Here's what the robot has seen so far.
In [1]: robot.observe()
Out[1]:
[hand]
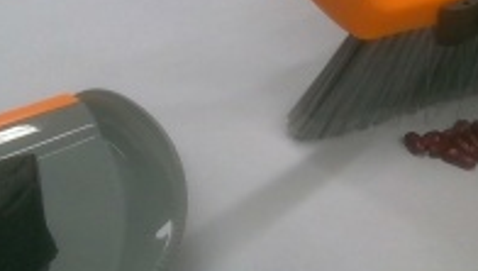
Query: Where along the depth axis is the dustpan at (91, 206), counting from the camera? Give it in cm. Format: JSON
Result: {"estimate_cm": 21.5}
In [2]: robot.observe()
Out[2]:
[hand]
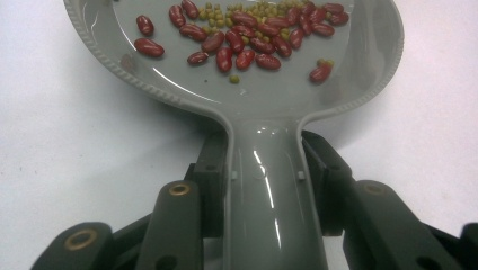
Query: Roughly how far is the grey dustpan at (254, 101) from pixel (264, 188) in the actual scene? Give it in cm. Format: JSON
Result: {"estimate_cm": 5.1}
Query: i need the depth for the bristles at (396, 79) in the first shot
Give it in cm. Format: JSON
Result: {"estimate_cm": 27.9}
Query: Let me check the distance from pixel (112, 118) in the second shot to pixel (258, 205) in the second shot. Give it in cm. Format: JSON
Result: {"estimate_cm": 9.3}
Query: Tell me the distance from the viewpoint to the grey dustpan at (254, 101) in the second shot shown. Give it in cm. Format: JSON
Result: {"estimate_cm": 11.7}
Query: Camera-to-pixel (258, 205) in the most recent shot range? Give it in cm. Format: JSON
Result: {"estimate_cm": 7.5}
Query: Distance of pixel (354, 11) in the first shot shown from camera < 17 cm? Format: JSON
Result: {"estimate": false}
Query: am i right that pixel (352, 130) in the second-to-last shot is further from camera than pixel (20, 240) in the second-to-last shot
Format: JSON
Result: {"estimate": true}
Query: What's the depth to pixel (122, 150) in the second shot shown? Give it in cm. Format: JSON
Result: {"estimate_cm": 11.9}
